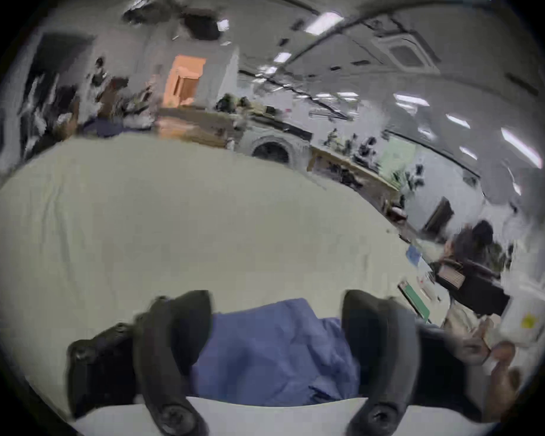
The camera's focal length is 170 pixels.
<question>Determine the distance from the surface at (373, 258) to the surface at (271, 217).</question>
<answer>0.372 m</answer>
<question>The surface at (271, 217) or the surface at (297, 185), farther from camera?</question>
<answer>Probably the surface at (297, 185).</answer>
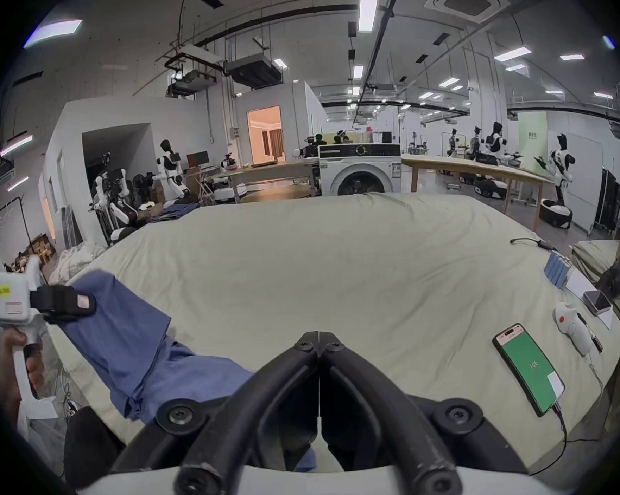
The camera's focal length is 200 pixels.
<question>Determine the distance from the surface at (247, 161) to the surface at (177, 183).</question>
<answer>3.293 m</answer>
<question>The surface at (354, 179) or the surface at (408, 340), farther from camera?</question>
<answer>Probably the surface at (354, 179).</answer>
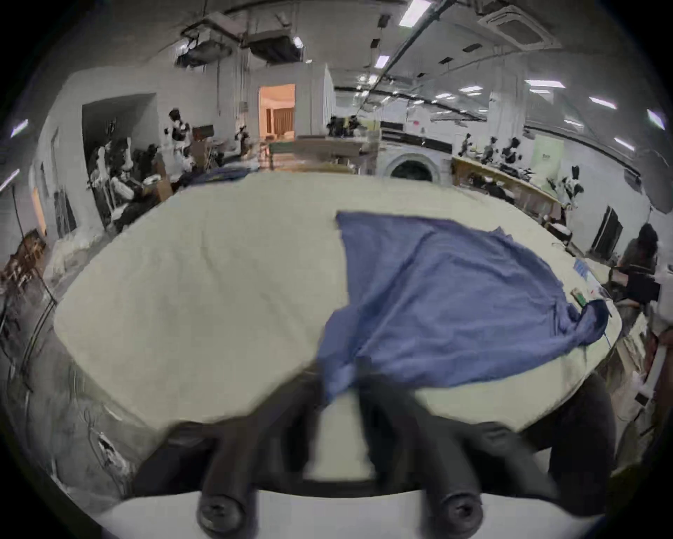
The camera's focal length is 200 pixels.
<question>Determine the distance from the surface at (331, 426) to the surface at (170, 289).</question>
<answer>0.314 m</answer>
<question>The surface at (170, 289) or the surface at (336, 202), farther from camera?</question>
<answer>Probably the surface at (336, 202).</answer>
